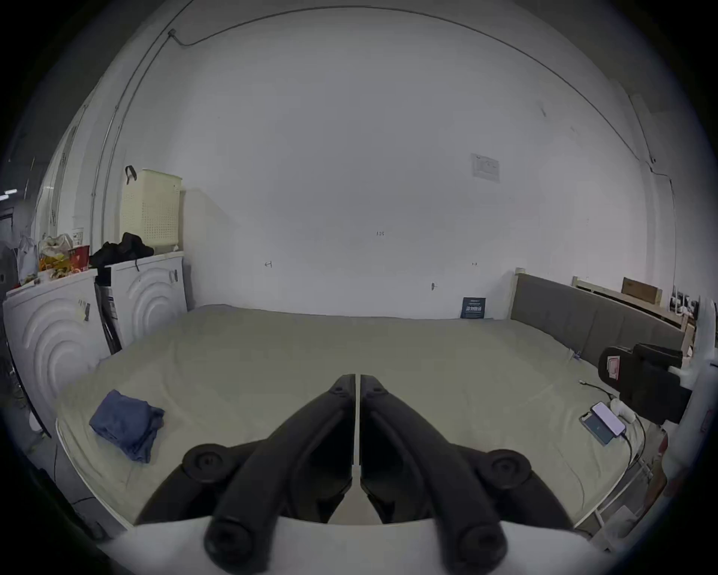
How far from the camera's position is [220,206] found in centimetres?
109.0

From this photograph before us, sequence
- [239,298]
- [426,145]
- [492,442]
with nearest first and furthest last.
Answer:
[492,442] → [426,145] → [239,298]

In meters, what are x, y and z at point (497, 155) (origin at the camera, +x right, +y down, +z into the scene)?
(0.925, -0.888, 1.036)

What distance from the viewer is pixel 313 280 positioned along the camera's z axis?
1201mm

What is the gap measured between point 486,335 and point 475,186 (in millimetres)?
886

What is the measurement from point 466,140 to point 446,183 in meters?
0.366

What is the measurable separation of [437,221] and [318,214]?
0.686 meters

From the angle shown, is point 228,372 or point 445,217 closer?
point 228,372

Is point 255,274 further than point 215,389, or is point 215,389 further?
point 255,274

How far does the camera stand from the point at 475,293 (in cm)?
123.0

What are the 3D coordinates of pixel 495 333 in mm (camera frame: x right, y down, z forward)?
(705, 235, 941)

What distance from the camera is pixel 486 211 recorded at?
1.124 metres

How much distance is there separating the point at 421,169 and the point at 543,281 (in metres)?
0.954

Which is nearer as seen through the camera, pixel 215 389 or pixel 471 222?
pixel 215 389

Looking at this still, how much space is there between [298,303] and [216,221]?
2.493ft

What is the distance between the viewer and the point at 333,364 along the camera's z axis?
2.220 feet

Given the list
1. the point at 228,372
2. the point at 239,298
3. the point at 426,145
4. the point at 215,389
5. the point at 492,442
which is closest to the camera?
the point at 492,442

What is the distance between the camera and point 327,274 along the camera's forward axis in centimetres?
119.5

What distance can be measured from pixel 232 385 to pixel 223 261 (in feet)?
3.104

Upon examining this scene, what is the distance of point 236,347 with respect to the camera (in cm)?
71.2

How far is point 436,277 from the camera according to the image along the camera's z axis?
3.960 ft

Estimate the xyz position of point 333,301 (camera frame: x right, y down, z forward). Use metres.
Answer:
(-0.150, 0.078, 1.226)

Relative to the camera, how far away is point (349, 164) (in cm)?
106.8
